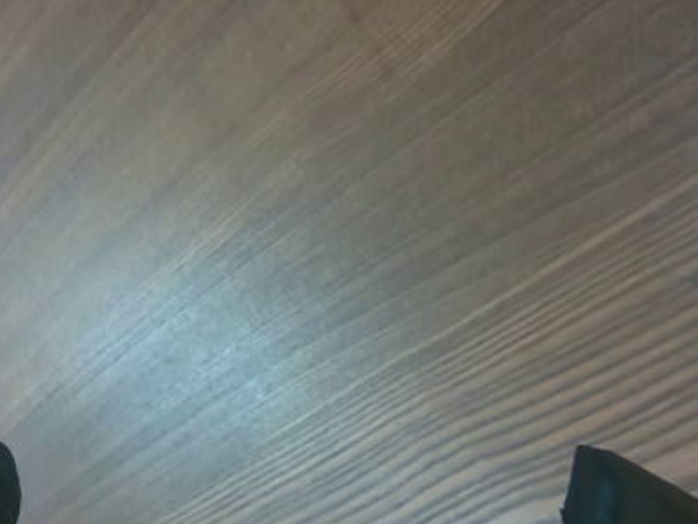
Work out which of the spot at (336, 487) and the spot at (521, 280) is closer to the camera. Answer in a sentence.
Between the spot at (336, 487) and the spot at (521, 280), the one more in the foreground is the spot at (521, 280).
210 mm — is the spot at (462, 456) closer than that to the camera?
No
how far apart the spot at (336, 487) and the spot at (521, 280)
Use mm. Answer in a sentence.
Going straight from the spot at (336, 487) to the spot at (521, 280) covers 169 mm.
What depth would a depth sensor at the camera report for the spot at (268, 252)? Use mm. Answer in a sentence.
In this image, the depth of the spot at (268, 252) is roughly 357 mm.
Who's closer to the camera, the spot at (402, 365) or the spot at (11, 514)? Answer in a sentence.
The spot at (402, 365) and the spot at (11, 514) differ in depth, and the closer of them is the spot at (11, 514).
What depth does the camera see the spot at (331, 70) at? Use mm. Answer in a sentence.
Relative to the camera, the spot at (331, 70) sits at a depth of 330 mm.
